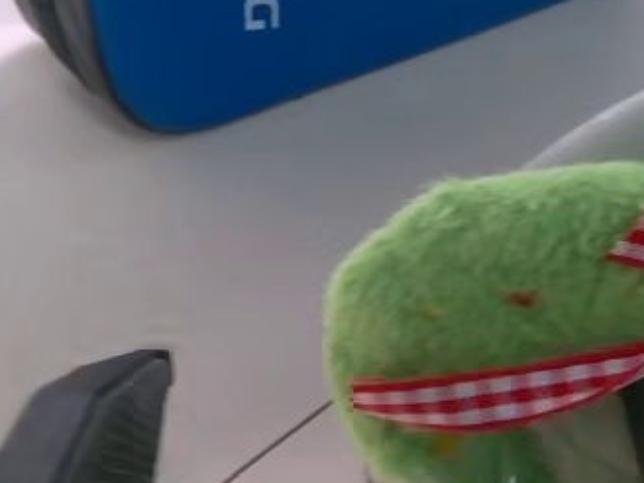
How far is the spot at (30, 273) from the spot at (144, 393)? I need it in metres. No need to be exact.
That's roughly 0.23 metres.
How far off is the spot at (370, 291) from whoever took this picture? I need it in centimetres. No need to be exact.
10 centimetres from the camera.
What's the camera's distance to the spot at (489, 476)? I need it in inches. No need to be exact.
Estimated at 4 inches.
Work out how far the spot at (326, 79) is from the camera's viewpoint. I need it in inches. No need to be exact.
The spot at (326, 79) sits about 15 inches away.
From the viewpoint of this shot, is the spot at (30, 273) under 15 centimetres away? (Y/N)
N
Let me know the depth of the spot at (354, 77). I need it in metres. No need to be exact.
That's 0.40 metres.
